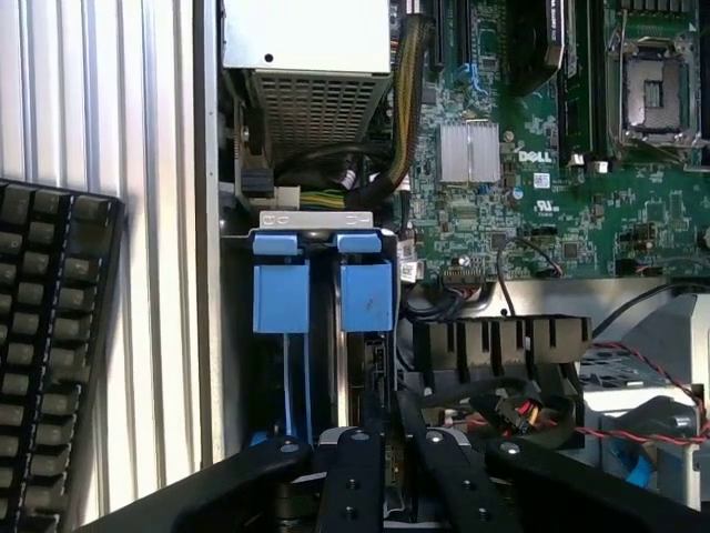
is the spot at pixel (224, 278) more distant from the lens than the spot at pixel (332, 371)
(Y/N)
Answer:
N
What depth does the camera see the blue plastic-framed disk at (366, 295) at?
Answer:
17.3 cm
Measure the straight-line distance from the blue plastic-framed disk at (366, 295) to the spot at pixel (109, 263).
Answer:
21.1 cm
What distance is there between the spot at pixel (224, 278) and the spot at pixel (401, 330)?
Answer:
18.7 cm
